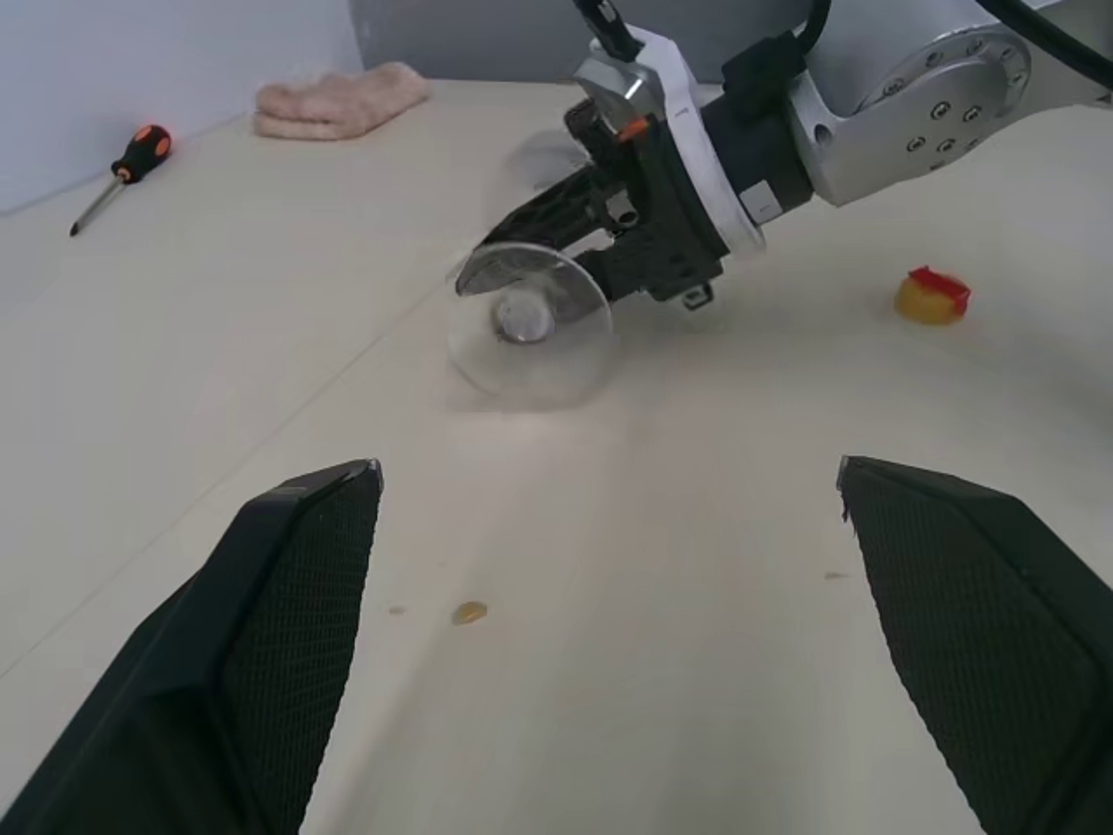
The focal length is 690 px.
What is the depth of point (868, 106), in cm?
21.2
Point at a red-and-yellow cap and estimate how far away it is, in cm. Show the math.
Position in the image: (934, 293)
Opposite edges: (899, 286), (965, 312)
Size in the image = √((965 − 899)² + (312 − 286)²) = 71 px
Actual size ≈ 3.1 cm
Distance from the camera = focal length × actual size ÷ size in the image = 690 × 3.1 ÷ 71 = 30.1 cm
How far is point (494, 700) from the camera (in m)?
0.19
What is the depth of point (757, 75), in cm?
22.9
